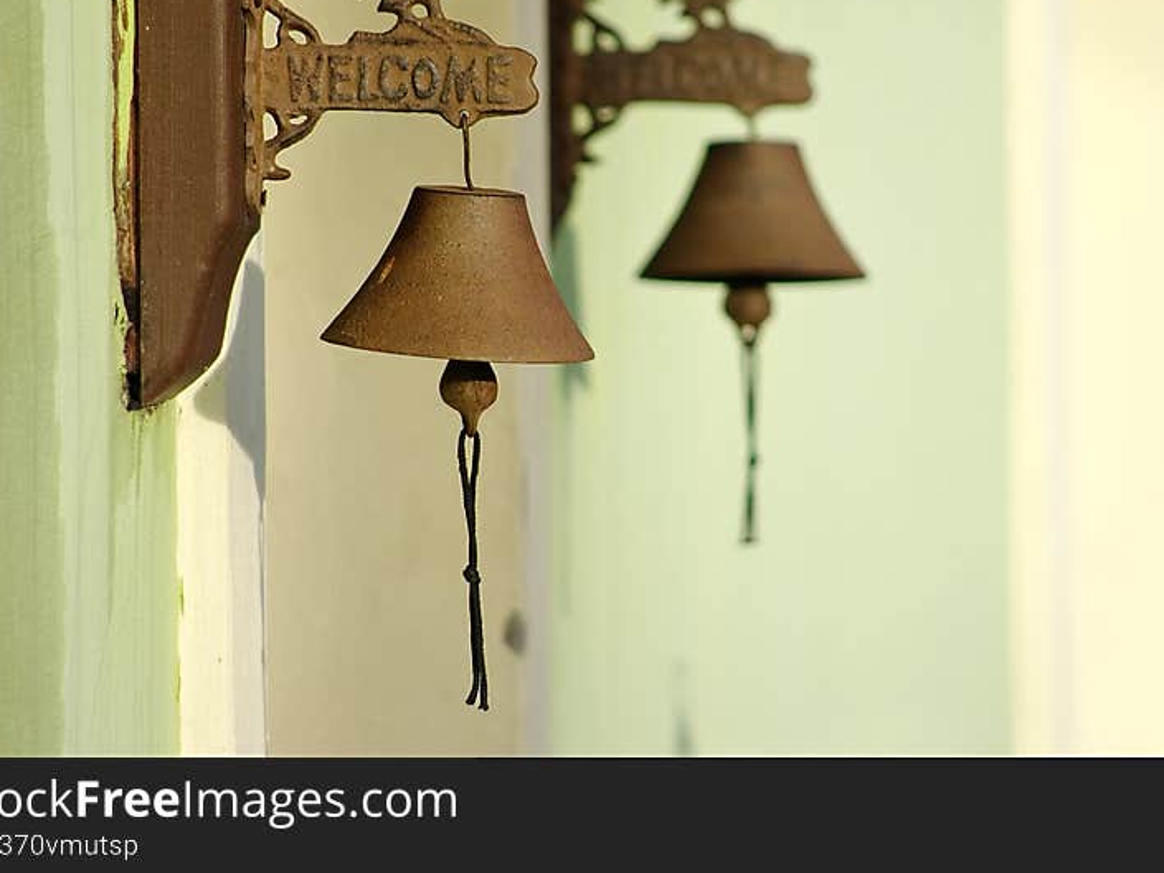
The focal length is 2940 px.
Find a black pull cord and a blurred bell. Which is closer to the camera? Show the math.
Black pull cord: pixel (471, 566), depth ≈ 117.2 cm
Blurred bell: pixel (752, 250), depth ≈ 157.4 cm
Compare the depths: 117.2 < 157.4
Answer: black pull cord
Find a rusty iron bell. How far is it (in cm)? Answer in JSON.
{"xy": [464, 322], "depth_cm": 114.4}
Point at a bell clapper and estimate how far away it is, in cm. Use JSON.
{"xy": [471, 408], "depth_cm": 116.9}
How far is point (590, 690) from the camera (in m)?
1.808
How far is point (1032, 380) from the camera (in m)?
1.948
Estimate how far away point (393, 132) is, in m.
1.517
